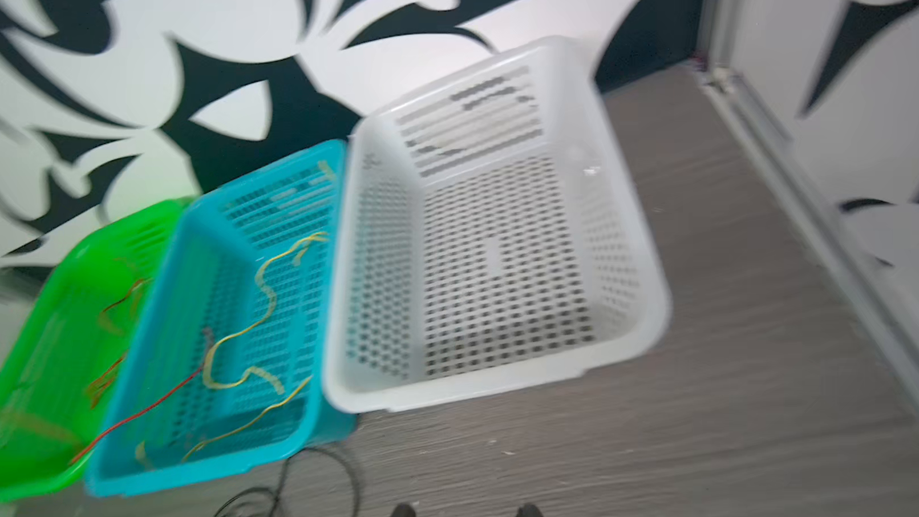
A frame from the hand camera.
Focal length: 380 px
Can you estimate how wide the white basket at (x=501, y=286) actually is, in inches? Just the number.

10.4

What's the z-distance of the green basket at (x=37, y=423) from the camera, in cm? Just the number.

51.7

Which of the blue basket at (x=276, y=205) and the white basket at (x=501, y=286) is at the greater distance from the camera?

blue basket

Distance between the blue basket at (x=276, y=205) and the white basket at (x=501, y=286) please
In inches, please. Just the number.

13.2

